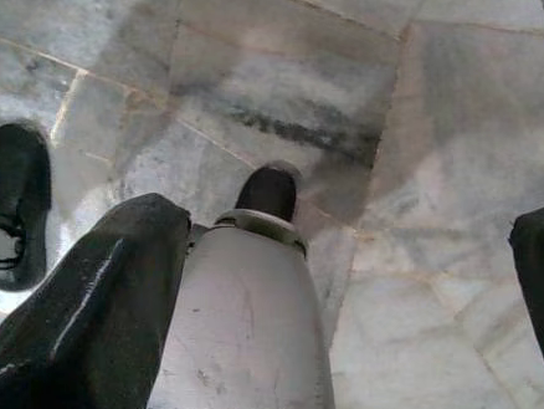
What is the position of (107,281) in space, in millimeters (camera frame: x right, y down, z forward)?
(-22, 10, 68)

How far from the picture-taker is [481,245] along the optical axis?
2.127 feet

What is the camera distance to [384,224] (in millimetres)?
638

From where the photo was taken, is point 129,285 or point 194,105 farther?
point 194,105

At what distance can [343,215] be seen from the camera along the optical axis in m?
0.633

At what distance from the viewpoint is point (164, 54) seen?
602 millimetres

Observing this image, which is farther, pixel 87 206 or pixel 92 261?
pixel 87 206

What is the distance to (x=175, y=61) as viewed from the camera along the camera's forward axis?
0.604 m

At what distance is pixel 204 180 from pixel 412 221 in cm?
26.7

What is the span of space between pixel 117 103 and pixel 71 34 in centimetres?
9.3

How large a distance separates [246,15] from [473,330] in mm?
496

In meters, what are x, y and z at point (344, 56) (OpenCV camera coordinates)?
(0.088, -0.179, 0.610)

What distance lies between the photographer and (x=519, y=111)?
2.069 ft

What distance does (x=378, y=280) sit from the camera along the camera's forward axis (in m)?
0.648

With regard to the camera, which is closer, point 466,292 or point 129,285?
point 129,285

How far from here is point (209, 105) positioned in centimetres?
61.1

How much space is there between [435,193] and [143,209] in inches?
23.37

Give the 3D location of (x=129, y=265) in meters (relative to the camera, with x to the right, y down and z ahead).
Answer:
(-0.020, 0.009, 0.072)

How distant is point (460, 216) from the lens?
0.642 metres

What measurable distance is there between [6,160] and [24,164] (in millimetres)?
20

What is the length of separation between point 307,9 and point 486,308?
1.465ft
